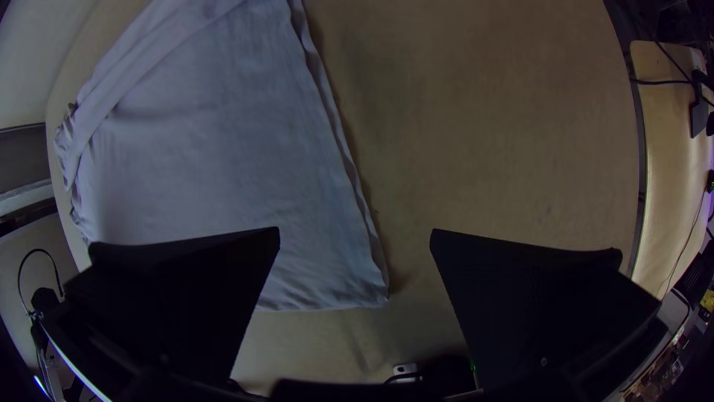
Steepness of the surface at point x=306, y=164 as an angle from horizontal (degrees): 1 degree
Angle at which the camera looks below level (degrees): 71 degrees
